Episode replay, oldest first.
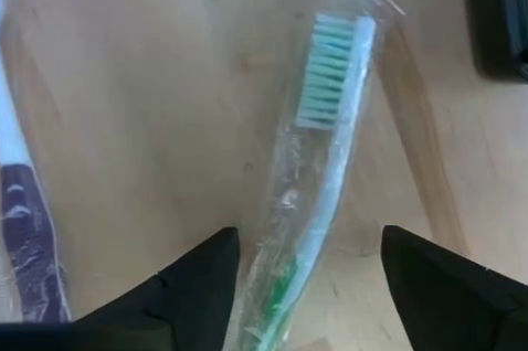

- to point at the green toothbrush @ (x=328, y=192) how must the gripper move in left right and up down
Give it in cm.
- Right by 0.2 cm, up by 1.8 cm
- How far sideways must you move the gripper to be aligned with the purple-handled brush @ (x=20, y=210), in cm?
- Left by 8.5 cm
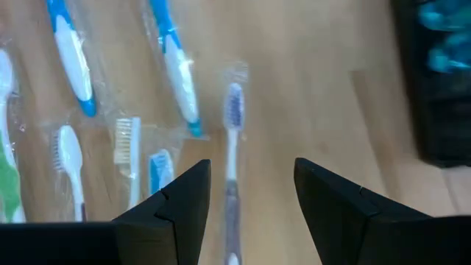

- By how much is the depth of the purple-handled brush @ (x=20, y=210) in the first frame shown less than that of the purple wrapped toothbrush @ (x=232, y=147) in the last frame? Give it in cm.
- 6.6 cm
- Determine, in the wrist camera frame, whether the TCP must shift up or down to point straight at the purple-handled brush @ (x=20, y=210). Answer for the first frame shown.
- Up
